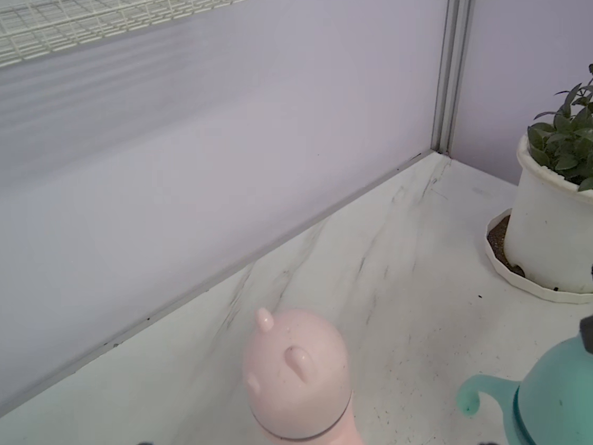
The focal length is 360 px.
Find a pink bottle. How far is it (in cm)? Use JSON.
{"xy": [297, 382], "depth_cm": 19.1}
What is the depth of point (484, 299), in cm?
44.0
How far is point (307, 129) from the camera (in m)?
0.518
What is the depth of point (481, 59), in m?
0.610
